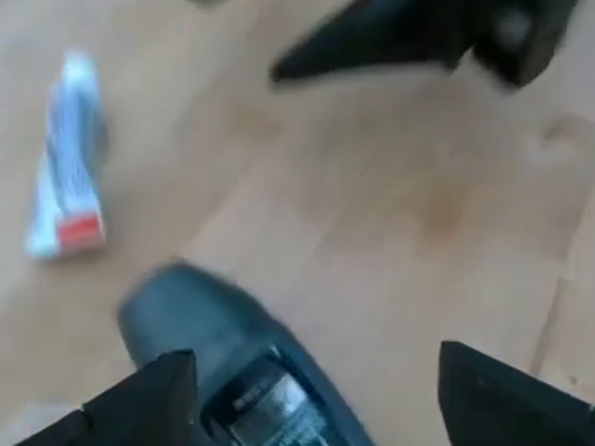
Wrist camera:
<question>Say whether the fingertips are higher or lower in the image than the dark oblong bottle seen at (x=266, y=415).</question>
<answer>In the image, the fingertips appear higher than the dark oblong bottle seen at (x=266, y=415).</answer>
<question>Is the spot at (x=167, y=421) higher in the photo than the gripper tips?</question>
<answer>No.</answer>
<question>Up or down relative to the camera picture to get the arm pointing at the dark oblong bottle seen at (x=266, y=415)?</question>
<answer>Down, in the camera frame.</answer>
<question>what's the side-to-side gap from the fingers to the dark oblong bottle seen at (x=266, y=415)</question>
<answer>Should be 0.010 m left.</answer>
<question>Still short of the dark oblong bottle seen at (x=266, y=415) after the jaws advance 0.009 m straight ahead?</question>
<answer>yes</answer>
